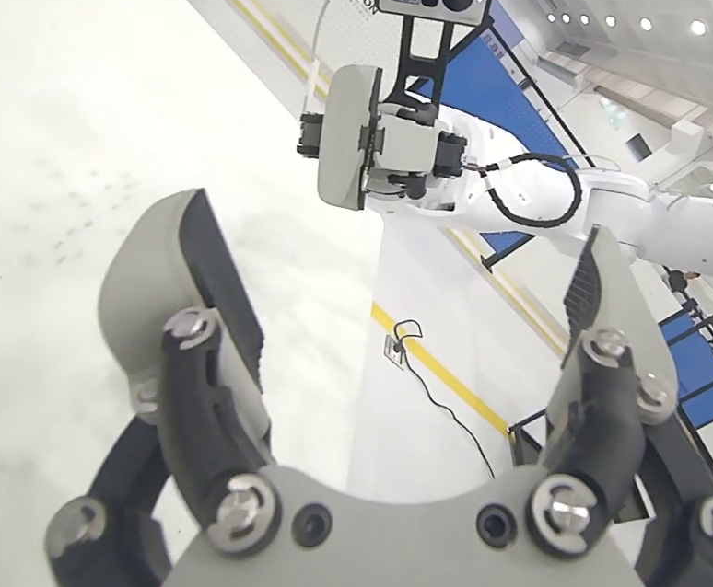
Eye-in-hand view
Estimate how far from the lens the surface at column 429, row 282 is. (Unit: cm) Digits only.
280.3
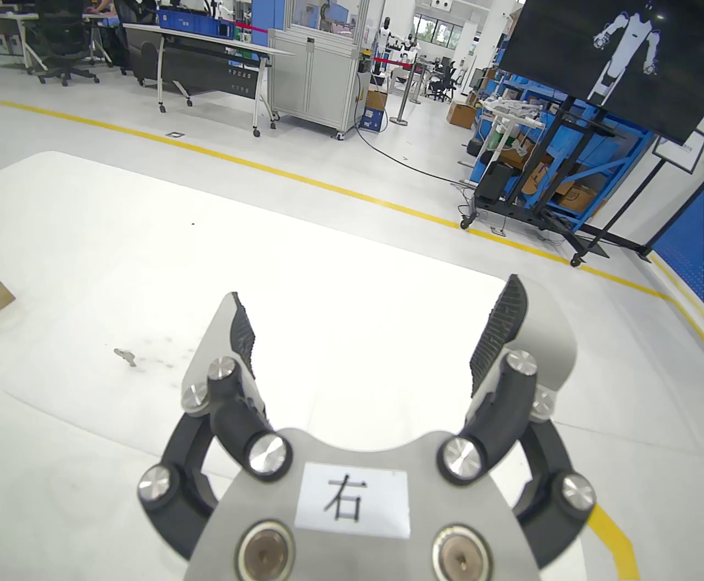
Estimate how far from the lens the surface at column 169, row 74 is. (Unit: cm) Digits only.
261.5
